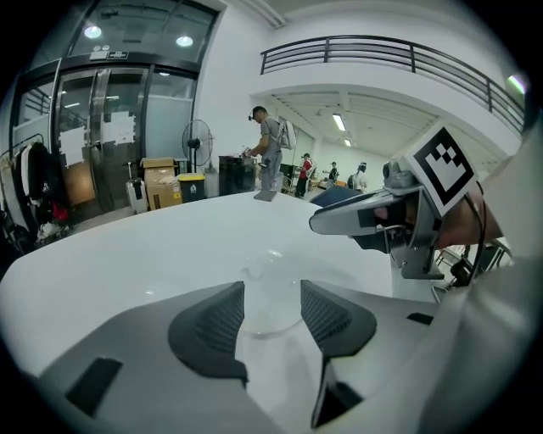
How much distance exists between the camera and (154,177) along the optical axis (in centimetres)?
150.0

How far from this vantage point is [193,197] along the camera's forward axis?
71.53 inches

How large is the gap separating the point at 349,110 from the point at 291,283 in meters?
4.005

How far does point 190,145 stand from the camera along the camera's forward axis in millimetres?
1731

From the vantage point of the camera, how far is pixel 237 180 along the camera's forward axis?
233.6 cm

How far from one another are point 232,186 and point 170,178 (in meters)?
1.072

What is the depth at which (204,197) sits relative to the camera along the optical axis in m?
1.934

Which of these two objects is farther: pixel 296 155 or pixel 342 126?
pixel 296 155

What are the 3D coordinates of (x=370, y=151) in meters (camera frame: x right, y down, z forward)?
(4.120, -2.819, 4.162)

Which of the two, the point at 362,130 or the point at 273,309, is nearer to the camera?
the point at 273,309

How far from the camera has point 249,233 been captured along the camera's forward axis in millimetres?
311

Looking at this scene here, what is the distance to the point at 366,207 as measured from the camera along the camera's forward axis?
115mm

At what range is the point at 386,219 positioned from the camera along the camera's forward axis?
0.113m

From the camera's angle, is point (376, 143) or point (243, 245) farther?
point (376, 143)

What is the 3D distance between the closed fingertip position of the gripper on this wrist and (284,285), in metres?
0.106

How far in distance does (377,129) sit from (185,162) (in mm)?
5106

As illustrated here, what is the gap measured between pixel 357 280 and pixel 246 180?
252.7 cm

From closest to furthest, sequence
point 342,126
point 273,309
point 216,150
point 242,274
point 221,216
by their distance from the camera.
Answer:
point 273,309
point 242,274
point 221,216
point 216,150
point 342,126

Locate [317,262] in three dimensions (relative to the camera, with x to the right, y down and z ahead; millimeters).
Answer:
(100, 93, 257)

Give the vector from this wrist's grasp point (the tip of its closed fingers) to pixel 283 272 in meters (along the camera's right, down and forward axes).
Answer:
(0.015, 0.044, 0.112)

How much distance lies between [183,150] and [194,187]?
114.5cm

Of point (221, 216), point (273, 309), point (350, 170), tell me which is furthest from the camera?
point (350, 170)

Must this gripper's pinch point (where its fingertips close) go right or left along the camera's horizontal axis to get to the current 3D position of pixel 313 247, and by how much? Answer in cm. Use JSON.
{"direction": "right", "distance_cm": 9.5}

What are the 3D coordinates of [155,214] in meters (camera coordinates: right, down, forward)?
(-0.337, -0.012, 0.301)

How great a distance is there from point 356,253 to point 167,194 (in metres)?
2.149

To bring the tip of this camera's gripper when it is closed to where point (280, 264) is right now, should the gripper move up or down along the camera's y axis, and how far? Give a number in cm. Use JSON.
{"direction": "down", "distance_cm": 3.4}

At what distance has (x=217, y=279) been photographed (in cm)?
18.6
